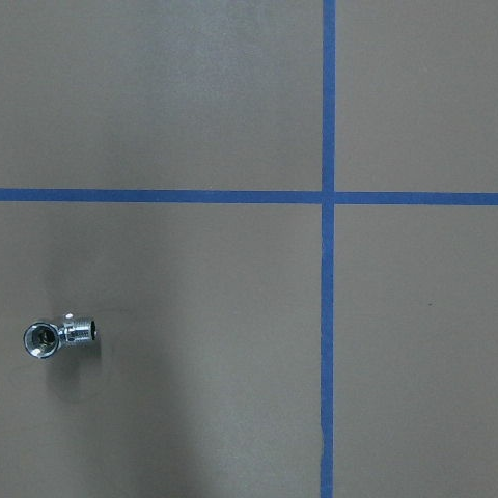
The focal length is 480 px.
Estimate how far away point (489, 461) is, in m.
0.381
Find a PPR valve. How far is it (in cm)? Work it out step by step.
Position in the image: (46, 336)
Edges: (24, 344), (94, 323)
Size in pixels = √((94 − 24)² + (344 − 323)²) = 73 px
Physical size ≈ 4.8 cm
Distance from the camera = focal length × physical size / size in pixels = 480 × 4.8 / 73 = 31.6 cm
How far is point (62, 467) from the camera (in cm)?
37.6
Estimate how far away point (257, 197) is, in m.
0.381
